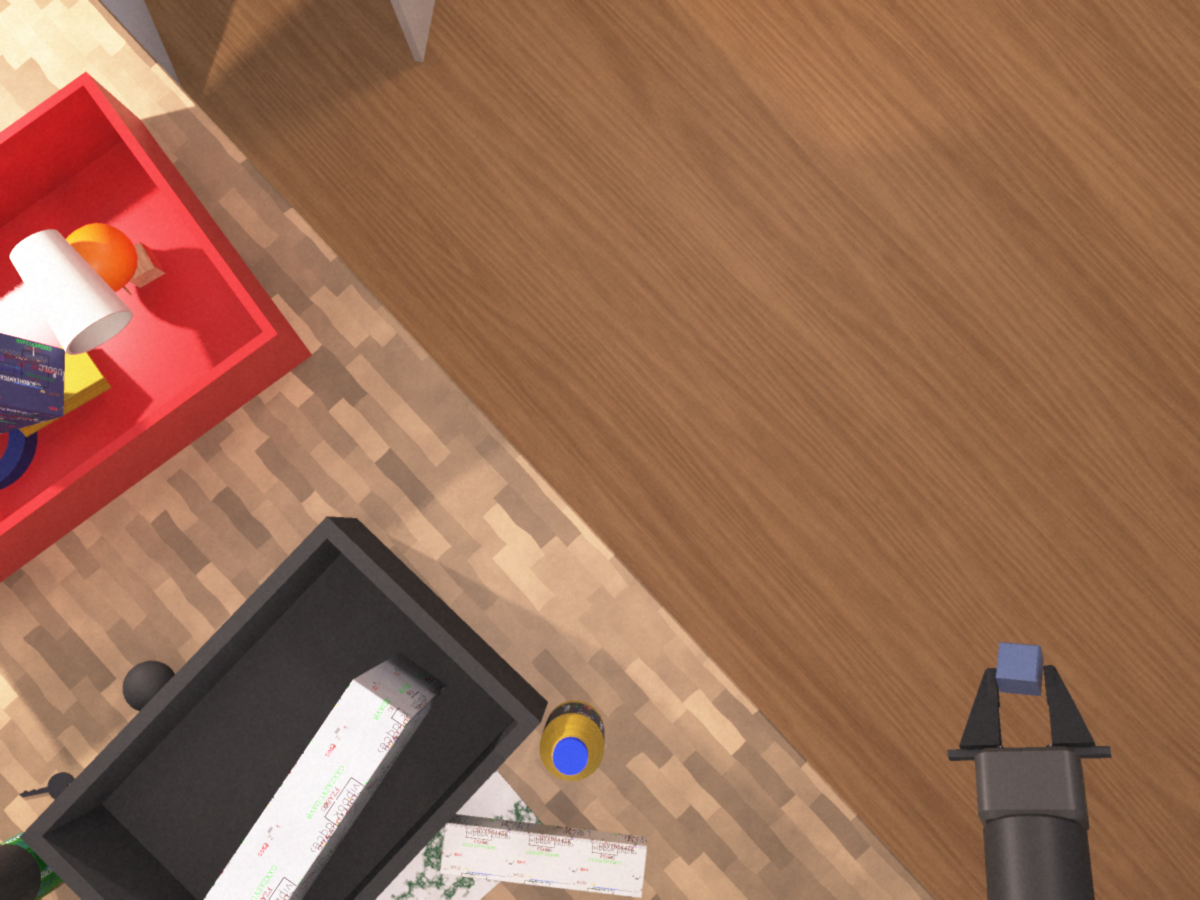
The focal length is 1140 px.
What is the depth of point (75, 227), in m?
1.139
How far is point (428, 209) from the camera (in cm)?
192.6
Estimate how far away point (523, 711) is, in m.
0.985
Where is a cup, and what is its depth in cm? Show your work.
Location: (70, 292)
Opposite edges: (39, 232), (105, 342)
Size in the image = √((105 - 39)² + (342 - 232)²) = 128 px
Physical size ≈ 11.0 cm
Distance = focal length × physical size / size in the image = 1140 × 11.0 / 128 = 98.0 cm
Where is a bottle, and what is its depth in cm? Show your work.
Location: (573, 741)
Opposite edges: (541, 738), (603, 742)
Size in the image = √((603 - 541)² + (742 - 738)²) = 62 px
Physical size ≈ 5.5 cm
Distance = focal length × physical size / size in the image = 1140 × 5.5 / 62 = 101.1 cm
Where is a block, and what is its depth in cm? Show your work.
Location: (1020, 668)
Opposite edges: (1017, 693), (1021, 644)
Size in the image = √((1021 - 1017)² + (693 - 644)²) = 49 px
Physical size ≈ 3.7 cm
Distance = focal length × physical size / size in the image = 1140 × 3.7 / 49 = 86.1 cm
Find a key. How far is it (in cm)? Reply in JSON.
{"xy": [52, 786], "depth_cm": 109.9}
